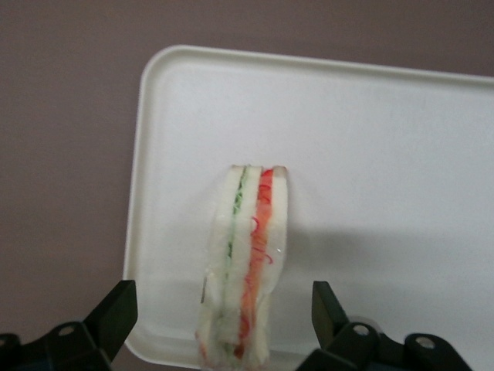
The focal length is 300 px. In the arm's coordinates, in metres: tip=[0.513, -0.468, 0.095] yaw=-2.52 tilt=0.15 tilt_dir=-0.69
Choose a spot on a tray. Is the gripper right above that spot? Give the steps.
Tray: pixel (384, 148)
Spot straight below the gripper: (233, 264)
Gap right in the image ≈ 0.124 m
Gap up in the image ≈ 0.082 m
Image right, in the arm's axes = (cos(yaw), sin(yaw)) = (cos(-2.52), sin(-2.52)) = (-0.813, -0.582)
Image up, in the arm's axes = (-sin(yaw), cos(yaw)) = (0.582, -0.813)
Move = gap right × image right + gap up × image up = 0.124 × (-0.813, -0.582) + 0.082 × (0.582, -0.813) = (-0.053, -0.139) m
Target = tip + move = (0.513, -0.468) + (-0.053, -0.139) = (0.460, -0.607) m
Length of the move = √((-0.053)² + (-0.139)²) = 0.149 m
Lined up (within 0.02 m)? 0.149 ≥ 0.02, so no
